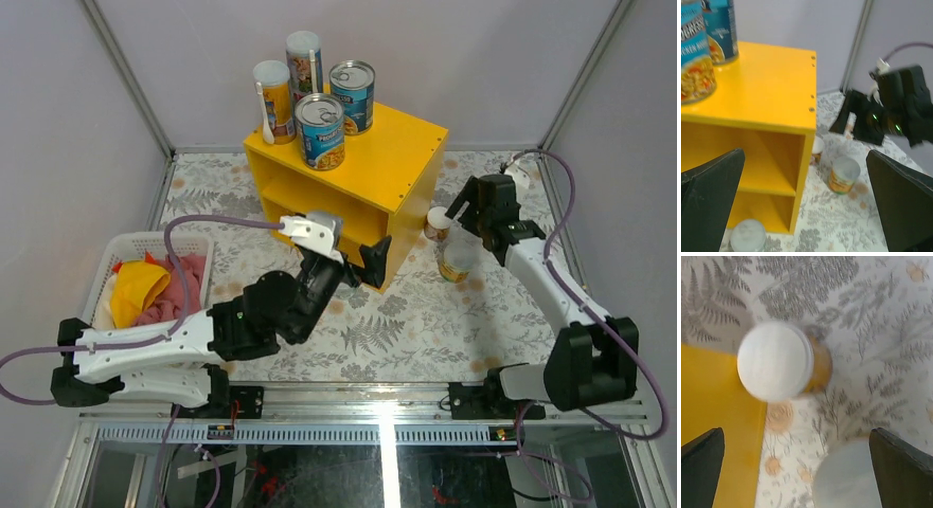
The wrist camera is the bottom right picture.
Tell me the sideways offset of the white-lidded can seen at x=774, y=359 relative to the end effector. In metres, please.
Roughly 0.019 m to the left for the white-lidded can seen at x=774, y=359.
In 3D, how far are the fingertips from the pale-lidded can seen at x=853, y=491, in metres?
Around 0.088 m to the pale-lidded can seen at x=853, y=491.
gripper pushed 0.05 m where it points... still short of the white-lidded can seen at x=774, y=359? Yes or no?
Yes.
